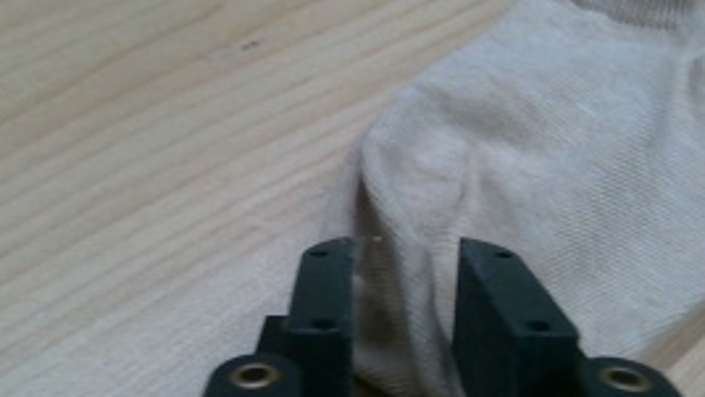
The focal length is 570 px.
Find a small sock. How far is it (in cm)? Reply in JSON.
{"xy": [635, 130], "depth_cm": 12.4}
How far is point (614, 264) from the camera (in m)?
0.108
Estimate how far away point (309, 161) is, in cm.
14.5
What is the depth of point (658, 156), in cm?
12.4
